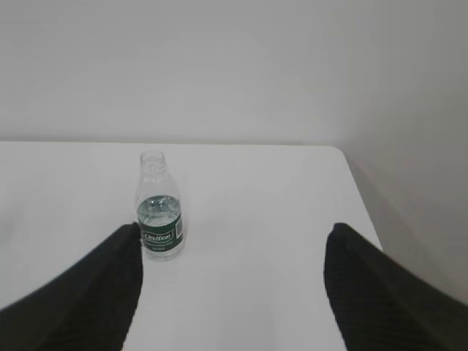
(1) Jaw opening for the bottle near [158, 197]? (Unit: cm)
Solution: The bottle near [158, 197]: about 5.5 centimetres.
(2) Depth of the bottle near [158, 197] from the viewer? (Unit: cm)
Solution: About 44.7 centimetres from the camera.
